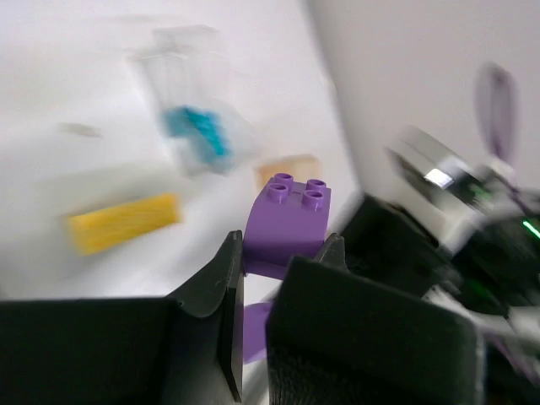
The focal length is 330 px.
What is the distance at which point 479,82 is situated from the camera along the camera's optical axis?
0.643m

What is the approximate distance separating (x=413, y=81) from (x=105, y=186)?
657 mm

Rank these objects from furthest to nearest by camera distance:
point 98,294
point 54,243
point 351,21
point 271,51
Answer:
point 351,21 → point 271,51 → point 98,294 → point 54,243

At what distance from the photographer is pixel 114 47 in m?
0.350

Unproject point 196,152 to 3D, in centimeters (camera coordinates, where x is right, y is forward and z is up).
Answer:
(-9.4, 42.2, 6.8)

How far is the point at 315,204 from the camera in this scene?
14.1 centimetres

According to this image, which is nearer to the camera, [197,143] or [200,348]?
[200,348]

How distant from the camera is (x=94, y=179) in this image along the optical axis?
1.067 feet

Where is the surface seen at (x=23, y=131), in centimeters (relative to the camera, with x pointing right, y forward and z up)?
(-21.3, 28.3, 6.4)

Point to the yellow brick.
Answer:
(126, 221)

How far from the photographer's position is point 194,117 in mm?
409

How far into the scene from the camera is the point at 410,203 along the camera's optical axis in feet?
0.839

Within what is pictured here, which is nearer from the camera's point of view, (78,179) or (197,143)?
(78,179)

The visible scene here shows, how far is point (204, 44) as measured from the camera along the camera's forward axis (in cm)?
44.5

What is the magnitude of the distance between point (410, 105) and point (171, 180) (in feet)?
1.908

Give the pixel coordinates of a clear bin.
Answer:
(198, 118)

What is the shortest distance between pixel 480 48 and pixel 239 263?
72.9 cm

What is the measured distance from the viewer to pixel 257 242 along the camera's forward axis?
0.430ft

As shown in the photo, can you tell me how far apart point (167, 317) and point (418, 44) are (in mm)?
793
